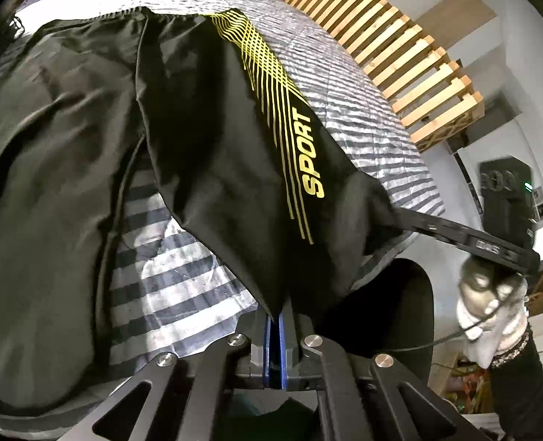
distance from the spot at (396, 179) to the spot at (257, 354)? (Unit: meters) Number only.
0.430
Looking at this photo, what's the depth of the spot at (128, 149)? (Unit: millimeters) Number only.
147
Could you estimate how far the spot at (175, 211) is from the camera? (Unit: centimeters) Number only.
14.9
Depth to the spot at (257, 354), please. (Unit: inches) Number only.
2.8
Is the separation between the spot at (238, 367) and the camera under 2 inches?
No
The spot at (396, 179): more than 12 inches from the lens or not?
Yes
